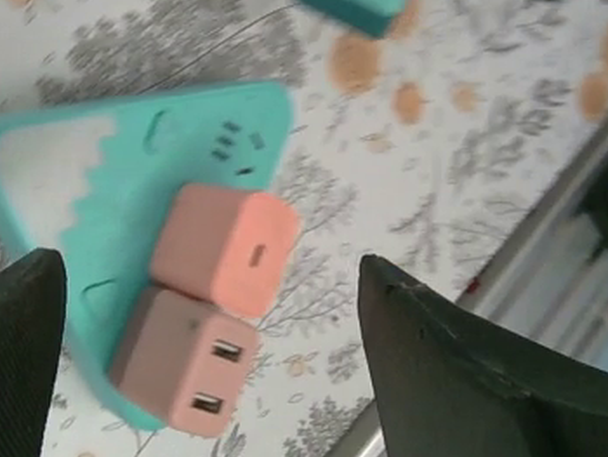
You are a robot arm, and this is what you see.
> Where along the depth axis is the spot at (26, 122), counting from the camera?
approx. 219 mm
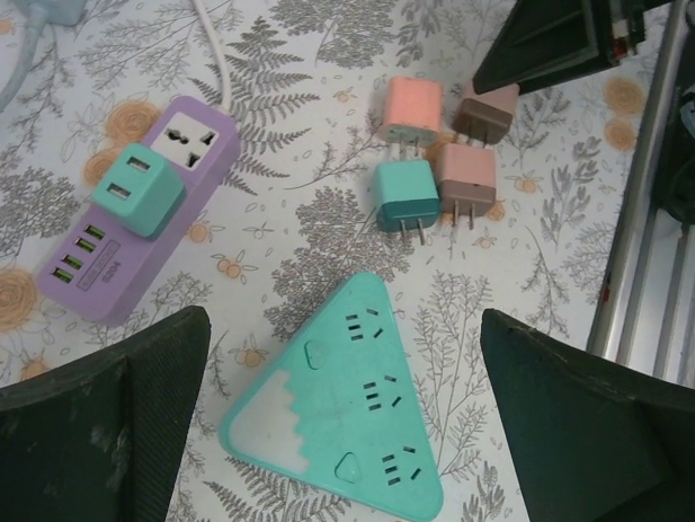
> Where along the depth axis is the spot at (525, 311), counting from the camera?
approx. 326 mm
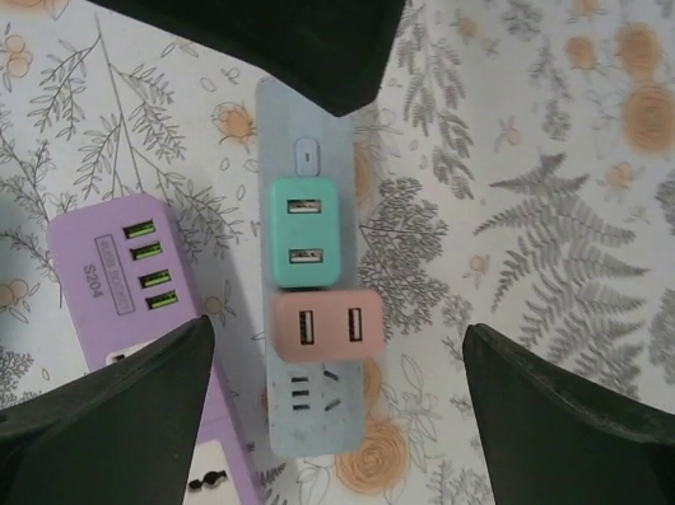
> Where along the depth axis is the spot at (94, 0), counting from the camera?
approx. 77 mm
